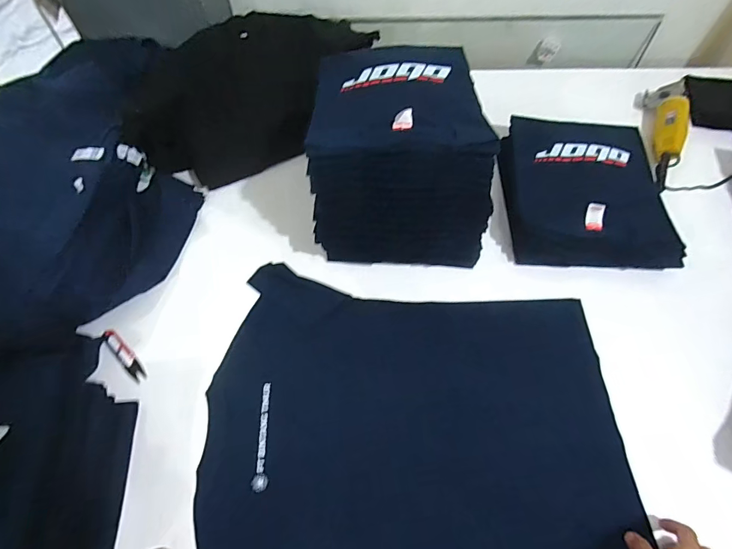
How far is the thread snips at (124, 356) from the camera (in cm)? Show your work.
Edges: (105, 331), (143, 379)
Physical size: about 10.9 cm
Size in pixels = sqrt((143 - 105)^2 + (379 - 331)^2) = 61 px
Focal length: about 390 px
Depth = focal length * physical size / size in pixels = 390 * 10.9 / 61 = 69.7 cm
